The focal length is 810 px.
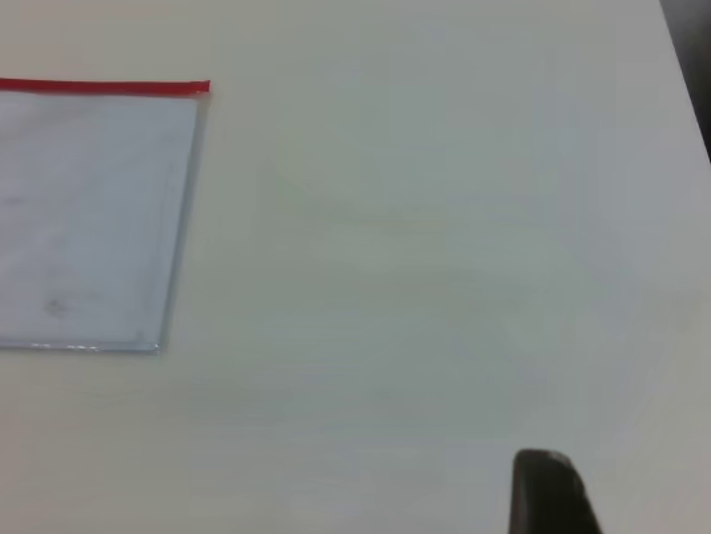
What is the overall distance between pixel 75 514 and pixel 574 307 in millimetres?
337

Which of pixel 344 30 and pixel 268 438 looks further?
pixel 344 30

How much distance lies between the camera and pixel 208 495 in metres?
0.47

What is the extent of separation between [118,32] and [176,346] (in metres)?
0.29

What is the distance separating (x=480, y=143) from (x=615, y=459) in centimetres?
25.5

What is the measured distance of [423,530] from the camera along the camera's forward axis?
0.46 m

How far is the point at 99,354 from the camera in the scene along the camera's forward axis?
1.705 ft

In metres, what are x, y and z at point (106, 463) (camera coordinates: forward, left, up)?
(0.483, 0.148, -0.117)

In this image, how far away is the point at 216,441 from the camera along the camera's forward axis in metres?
0.49

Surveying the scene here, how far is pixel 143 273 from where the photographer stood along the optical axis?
54.8 centimetres

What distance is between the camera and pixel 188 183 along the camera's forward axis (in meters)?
0.59

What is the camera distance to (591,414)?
50.2 centimetres

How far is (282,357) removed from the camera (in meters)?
0.52

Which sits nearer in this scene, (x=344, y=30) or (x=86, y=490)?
(x=86, y=490)

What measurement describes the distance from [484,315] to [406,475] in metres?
0.12

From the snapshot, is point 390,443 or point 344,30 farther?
point 344,30

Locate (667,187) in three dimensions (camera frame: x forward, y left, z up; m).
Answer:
(0.599, -0.228, 0.058)
